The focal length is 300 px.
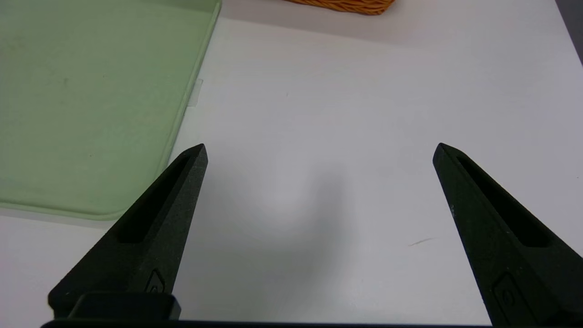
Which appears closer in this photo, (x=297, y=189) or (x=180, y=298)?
(x=180, y=298)

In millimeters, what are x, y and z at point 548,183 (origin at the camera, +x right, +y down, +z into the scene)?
(221, 15, 253)

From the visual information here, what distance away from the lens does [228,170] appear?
23.0 cm

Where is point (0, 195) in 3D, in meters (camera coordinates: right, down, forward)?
(-0.203, 0.020, 0.203)

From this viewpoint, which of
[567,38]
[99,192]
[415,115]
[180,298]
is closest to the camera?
[180,298]

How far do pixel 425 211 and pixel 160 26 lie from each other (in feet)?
0.97

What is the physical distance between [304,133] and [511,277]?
193mm

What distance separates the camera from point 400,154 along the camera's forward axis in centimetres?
25.2

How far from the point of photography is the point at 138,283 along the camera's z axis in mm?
66

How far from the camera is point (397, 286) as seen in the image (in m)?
0.20

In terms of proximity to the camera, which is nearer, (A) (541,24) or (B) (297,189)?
(B) (297,189)

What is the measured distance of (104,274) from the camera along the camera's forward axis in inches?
2.50

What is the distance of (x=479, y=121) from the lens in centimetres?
27.6

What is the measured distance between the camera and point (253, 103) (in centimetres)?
26.0

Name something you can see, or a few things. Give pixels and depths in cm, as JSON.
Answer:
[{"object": "white desk", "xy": [345, 90], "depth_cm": 27.6}]

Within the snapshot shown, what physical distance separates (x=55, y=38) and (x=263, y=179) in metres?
0.23

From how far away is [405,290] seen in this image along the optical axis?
20.3cm

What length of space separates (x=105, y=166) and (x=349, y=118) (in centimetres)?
19.9
